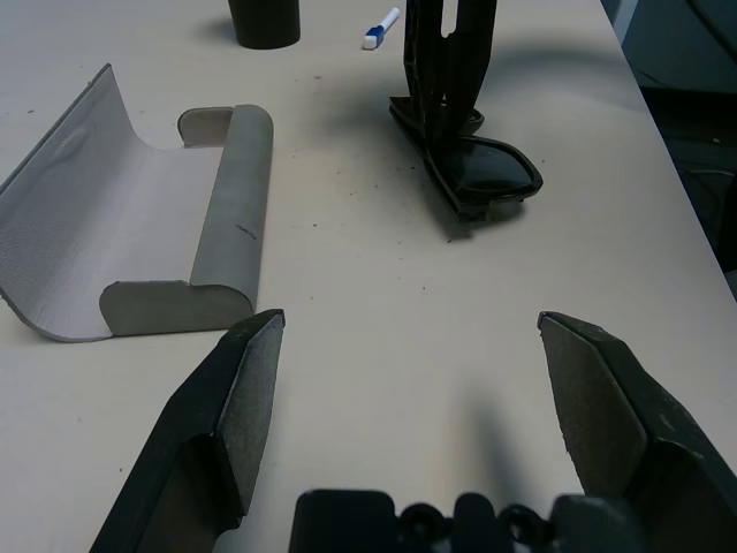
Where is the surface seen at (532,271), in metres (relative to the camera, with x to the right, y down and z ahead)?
(0.071, -0.003, 0.198)

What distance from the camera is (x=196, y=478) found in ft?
0.246

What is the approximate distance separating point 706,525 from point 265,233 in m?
0.192

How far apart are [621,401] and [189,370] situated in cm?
13.9

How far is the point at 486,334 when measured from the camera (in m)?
0.173

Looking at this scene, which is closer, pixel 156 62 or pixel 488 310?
pixel 488 310

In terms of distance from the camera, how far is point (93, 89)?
22.2 cm

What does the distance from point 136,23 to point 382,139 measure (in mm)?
354

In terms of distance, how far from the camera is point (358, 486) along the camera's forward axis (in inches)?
5.26

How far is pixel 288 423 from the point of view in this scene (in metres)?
0.148

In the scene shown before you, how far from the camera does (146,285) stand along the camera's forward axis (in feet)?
0.533

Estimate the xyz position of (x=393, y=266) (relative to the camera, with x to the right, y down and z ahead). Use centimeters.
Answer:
(1.1, -0.5, 20.1)

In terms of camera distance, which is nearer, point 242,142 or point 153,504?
point 153,504

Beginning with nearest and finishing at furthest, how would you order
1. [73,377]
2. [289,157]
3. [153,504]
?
[153,504]
[73,377]
[289,157]

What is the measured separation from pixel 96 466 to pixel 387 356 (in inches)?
3.93

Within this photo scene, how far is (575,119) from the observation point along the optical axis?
11.87 inches

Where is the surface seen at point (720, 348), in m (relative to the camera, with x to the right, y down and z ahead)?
(0.130, 0.026, 0.166)

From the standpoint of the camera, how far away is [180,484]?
0.231 ft

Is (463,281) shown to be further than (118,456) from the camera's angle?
Yes

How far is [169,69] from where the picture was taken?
37.2 cm

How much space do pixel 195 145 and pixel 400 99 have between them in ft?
0.454

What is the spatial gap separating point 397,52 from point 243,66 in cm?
13.3

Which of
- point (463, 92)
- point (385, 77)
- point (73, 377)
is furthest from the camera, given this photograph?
point (385, 77)
